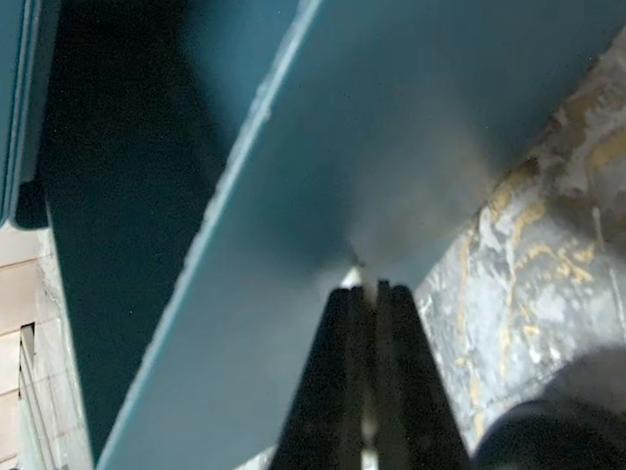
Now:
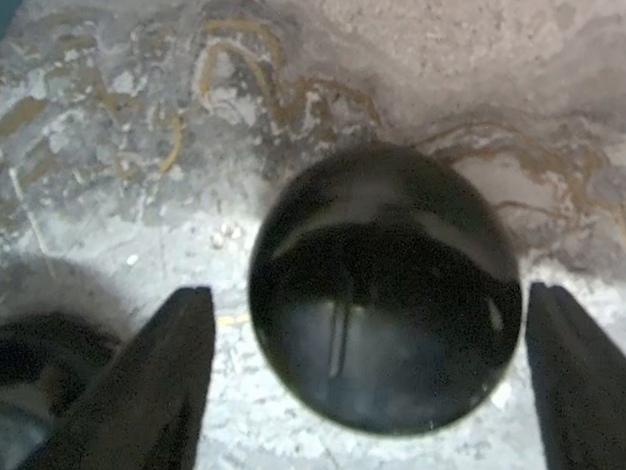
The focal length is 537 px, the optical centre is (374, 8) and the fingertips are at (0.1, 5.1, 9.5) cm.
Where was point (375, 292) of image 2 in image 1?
out of view
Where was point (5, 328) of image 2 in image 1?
[566, 404]
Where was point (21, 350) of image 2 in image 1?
[593, 440]
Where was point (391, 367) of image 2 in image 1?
out of view
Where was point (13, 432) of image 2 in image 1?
out of view
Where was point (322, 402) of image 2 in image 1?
out of view
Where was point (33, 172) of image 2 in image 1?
[625, 219]
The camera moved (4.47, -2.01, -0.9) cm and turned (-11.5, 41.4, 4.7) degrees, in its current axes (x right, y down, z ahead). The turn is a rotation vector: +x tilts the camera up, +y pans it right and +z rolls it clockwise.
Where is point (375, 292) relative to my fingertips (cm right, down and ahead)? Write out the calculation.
Same point in image 1: out of view, so can't triangulate
Depth: about 8.6 cm
Right of the camera: about 0.0 cm
Down from the camera: about 4.3 cm
Offset = (right, down, depth) - fingertips = (0.0, 4.3, 8.6) - (0.1, 5.1, 9.5) = (-0.1, -0.8, -0.9) cm
Between the fingers? maybe
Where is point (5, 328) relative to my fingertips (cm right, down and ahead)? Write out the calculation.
Same point in image 1: (566, 404)
Lens distortion: small
Without the rotation = (566, 404) rotated by (11.5, -41.4, -4.7) degrees = (186, 255)
Parallax in x = 186 - 5 = 181 px
Pixels from centre = 186 - 374 = -188 px
Depth = (focal length * move right - pixels from centre * move ahead) / parallax = (537 * 4.47 - (-188) * (-0.9)) / 181 = (2400.39 - 169.2) / 181 = 2231.19 / 181 = 12.3 cm
Right of the camera: about -8.5 cm
Down from the camera: about 6.9 cm
Offset = (right, down, depth) - fingertips = (-8.5, 6.9, 12.3) - (0.1, 5.1, 9.5) = (-8.6, 1.8, 2.8) cm
Between the fingers? no
